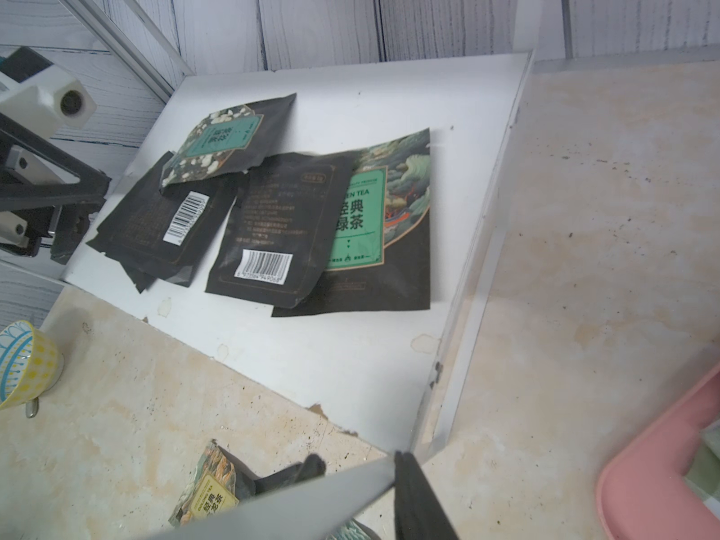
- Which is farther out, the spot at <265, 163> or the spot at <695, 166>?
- The spot at <695, 166>.
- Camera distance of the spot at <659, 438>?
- About 19.9 cm.
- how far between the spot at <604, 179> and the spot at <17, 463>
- About 78.1 cm.
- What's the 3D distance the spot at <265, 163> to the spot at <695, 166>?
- About 35.4 cm.
